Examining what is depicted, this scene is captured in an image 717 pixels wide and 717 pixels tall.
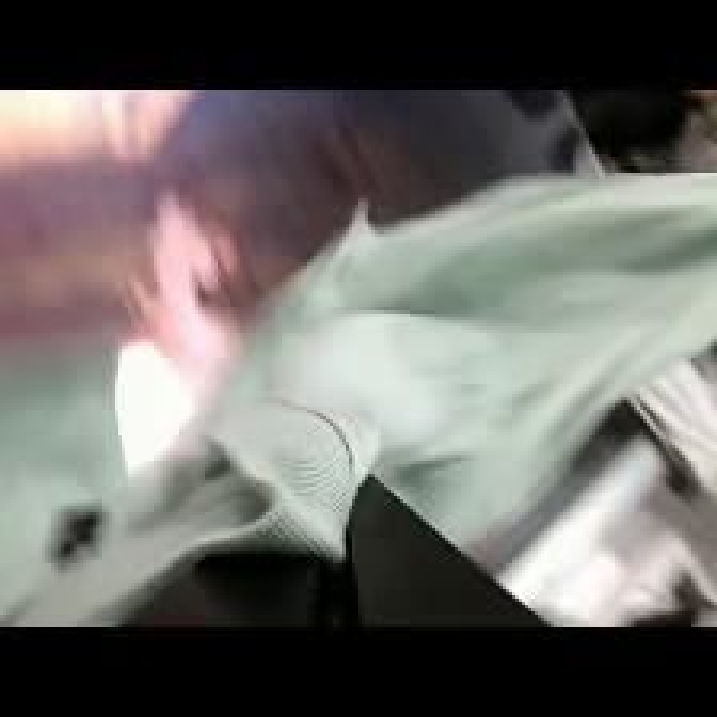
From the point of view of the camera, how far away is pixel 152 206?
0.622 meters

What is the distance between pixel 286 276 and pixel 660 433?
1.827ft

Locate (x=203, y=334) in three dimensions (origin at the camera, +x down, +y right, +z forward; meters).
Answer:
(-0.029, -0.103, 0.608)

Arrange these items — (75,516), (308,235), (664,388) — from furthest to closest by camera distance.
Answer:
(664,388), (308,235), (75,516)

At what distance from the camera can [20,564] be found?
1.595 ft

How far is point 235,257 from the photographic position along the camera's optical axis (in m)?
0.653

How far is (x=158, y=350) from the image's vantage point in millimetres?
581

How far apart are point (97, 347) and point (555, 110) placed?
0.797 m

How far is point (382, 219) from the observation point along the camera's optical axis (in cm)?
78.3

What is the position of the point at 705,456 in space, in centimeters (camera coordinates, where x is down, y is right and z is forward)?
(11.0, 47.7, 98.7)

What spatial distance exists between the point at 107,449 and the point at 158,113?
11.91 inches

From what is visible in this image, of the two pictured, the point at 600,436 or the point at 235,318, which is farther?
the point at 600,436

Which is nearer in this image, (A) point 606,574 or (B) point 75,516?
(B) point 75,516

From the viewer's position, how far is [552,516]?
2.641ft

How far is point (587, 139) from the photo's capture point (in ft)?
3.627

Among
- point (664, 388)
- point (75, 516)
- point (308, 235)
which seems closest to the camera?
point (75, 516)

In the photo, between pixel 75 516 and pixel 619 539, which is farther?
pixel 619 539

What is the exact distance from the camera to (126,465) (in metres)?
0.541

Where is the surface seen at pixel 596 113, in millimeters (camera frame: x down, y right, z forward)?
(-386, 393, 1150)

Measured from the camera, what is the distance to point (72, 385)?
1.752 ft

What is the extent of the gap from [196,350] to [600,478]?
51.2 cm

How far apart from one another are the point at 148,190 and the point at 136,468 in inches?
9.09

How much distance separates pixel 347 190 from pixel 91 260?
291 mm
